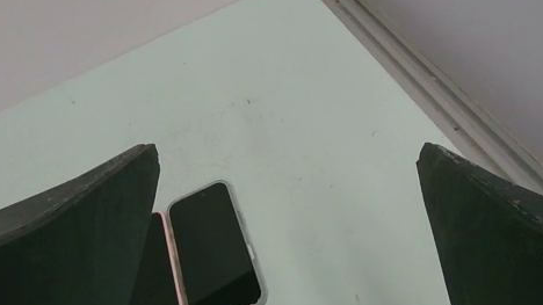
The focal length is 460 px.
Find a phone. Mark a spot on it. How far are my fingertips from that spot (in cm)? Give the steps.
Where the fingertips would meet: at (287, 154), depth: about 14.9 cm
Phone: at (219, 270), depth: about 44.0 cm
Ahead = object depth - fingertip depth = 44.0 - 14.9 = 29.1 cm
Right of the fingertips: about -6.8 cm
Down from the fingertips: about 14.6 cm
Total distance = sqrt(ahead^2 + right^2 + down^2) = sqrt(29.1^2 + (-6.8)^2 + 14.6^2) = 33.3 cm
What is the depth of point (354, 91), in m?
0.566
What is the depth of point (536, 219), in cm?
8.4
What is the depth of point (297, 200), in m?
0.481
